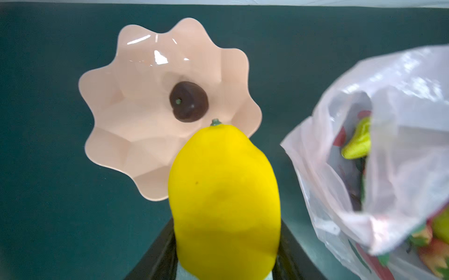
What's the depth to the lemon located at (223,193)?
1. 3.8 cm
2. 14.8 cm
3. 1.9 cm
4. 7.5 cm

4

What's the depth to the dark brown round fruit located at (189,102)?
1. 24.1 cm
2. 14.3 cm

1

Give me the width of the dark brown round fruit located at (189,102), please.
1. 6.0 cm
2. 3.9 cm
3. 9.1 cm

1

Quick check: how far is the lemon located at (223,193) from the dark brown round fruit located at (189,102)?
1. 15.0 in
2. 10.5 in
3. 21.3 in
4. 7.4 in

4

